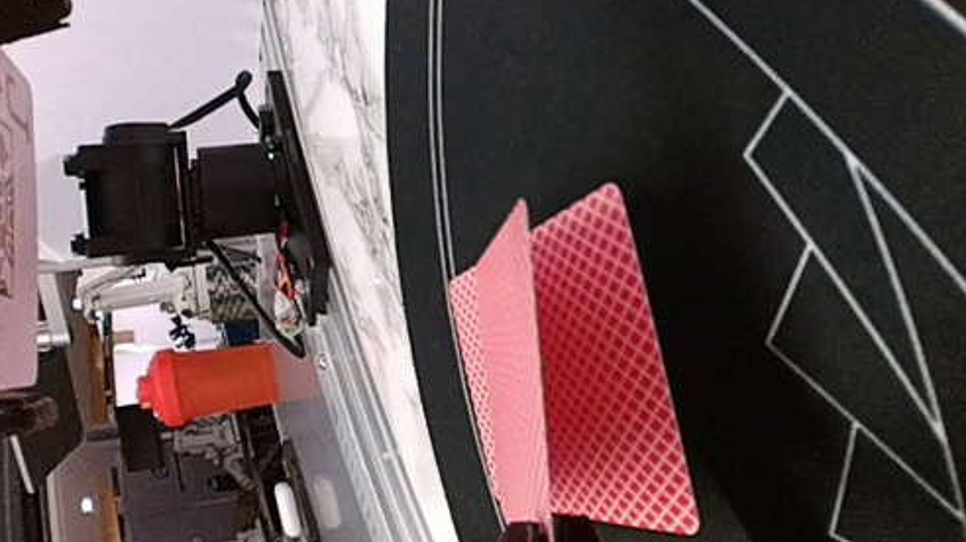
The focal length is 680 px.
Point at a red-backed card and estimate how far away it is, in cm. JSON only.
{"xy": [617, 446], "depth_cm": 12.2}
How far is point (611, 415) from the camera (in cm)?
12.2
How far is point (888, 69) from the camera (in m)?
0.069
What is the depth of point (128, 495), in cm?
270.1
